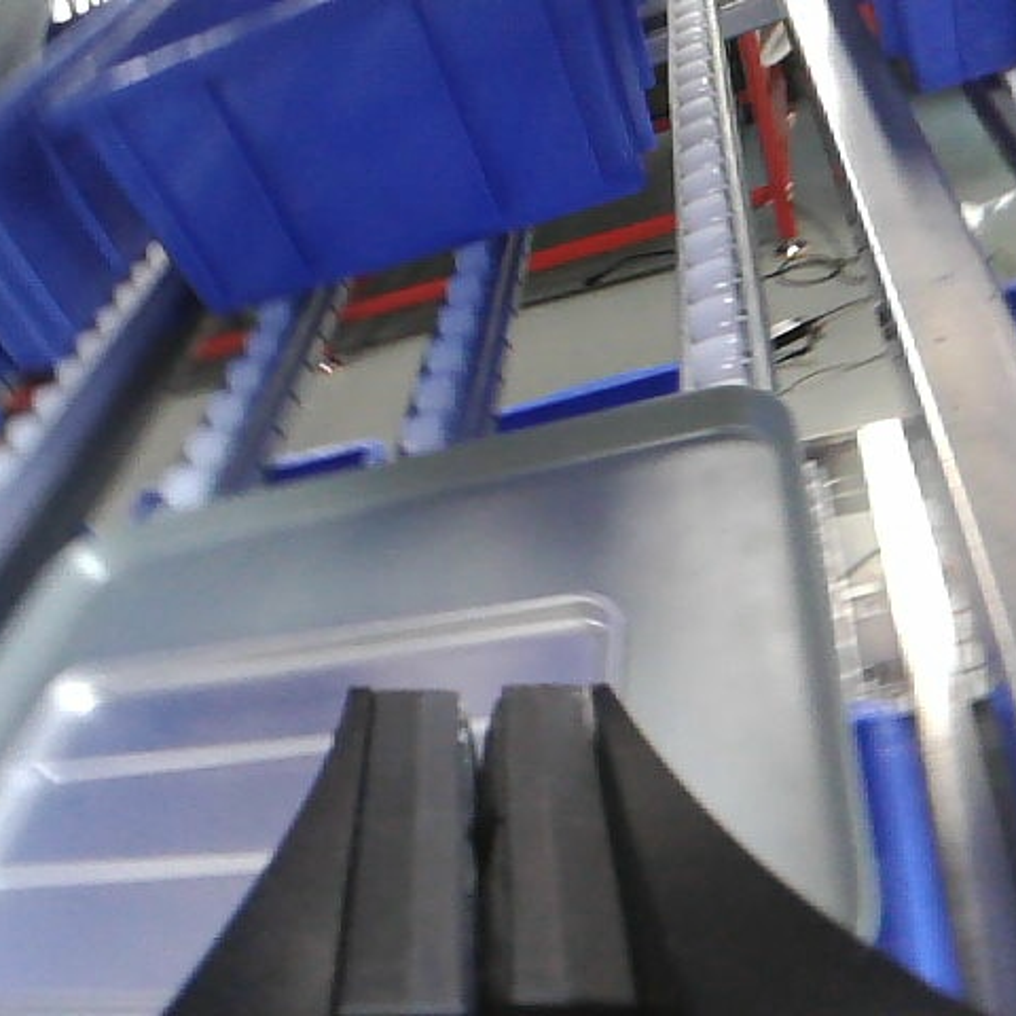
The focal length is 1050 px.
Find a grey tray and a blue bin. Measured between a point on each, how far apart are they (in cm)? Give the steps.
Grey tray: pixel (89, 813), depth ≈ 39.6 cm
Blue bin: pixel (301, 147), depth ≈ 64.7 cm
Offset in the image plane ≈ 32.9 cm
Depth offset = 64.7 - 39.6 = 25.1 cm
Straight-line distance = √(offset in the image plane² + depth offset²) = √(32.9² + 25.1²) = 41.4 cm
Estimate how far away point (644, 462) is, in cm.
42.4
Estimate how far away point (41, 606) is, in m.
0.503
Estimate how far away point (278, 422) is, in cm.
66.0
